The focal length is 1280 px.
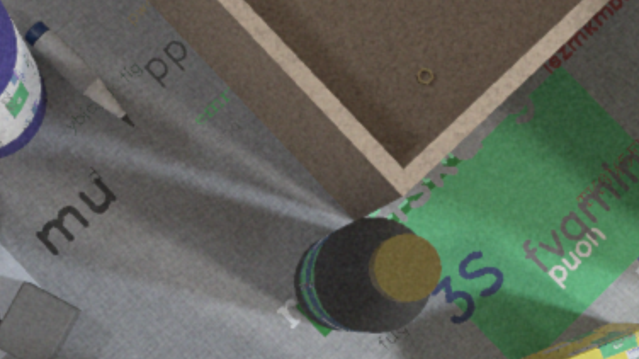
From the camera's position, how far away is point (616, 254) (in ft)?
2.70

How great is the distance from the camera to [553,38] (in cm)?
65.6

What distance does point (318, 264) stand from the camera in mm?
664

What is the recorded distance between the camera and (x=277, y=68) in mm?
648

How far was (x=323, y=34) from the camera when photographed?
81.4cm

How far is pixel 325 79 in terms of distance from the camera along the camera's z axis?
0.81 m
